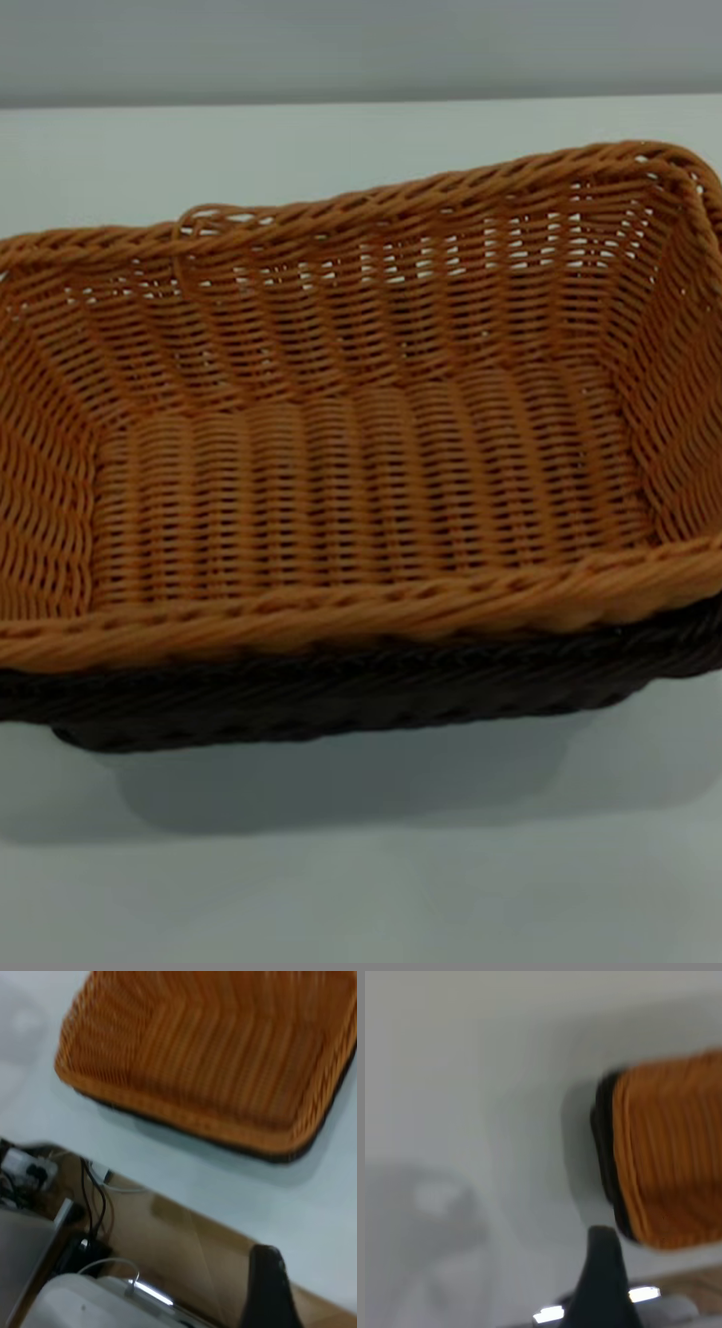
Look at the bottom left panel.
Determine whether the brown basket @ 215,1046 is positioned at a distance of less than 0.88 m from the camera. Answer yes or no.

yes

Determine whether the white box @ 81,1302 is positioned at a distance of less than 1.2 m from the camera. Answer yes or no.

yes

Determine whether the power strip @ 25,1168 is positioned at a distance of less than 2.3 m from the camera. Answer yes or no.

yes

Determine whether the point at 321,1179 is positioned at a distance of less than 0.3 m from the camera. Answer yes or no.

no

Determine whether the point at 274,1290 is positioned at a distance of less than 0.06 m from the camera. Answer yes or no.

no

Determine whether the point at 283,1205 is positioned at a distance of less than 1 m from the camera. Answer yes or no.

yes

